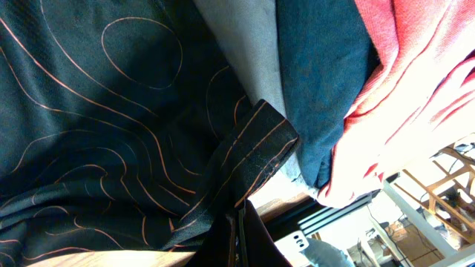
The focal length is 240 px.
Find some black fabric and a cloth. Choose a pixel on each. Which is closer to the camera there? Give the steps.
Black fabric: pixel (327, 51), depth ≈ 11.8 cm
Cloth: pixel (142, 147), depth ≈ 17.0 cm
Compare the depths: 11.8 < 17.0
Closer: black fabric
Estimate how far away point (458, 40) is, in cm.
13.1
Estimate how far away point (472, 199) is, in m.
1.694
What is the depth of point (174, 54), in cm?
13.9
